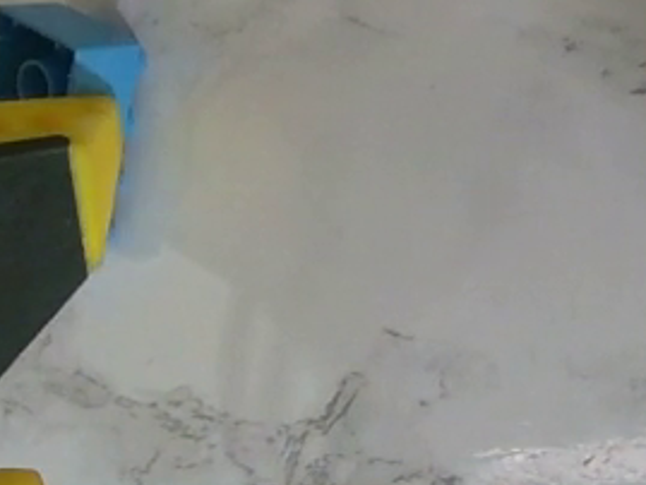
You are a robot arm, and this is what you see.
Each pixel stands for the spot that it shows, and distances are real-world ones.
A straight line from the point at (541, 308) to the point at (344, 349) would be 5.2 cm long.
The camera is separated from the point at (344, 349) by 22.0 cm.
The distance from the camera to the point at (587, 56) is 16.9 cm.
